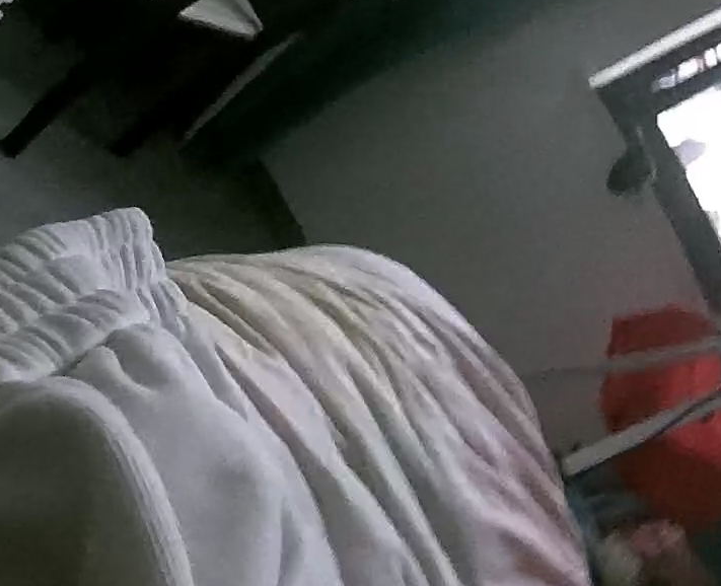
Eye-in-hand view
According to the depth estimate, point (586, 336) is 5 ft from the camera.
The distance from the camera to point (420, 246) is 6 ft.
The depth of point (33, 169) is 4 ft.
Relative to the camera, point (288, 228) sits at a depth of 6 ft.
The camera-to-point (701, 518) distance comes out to 4 ft.
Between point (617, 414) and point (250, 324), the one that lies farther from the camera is point (617, 414).
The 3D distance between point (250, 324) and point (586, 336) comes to 5 ft.
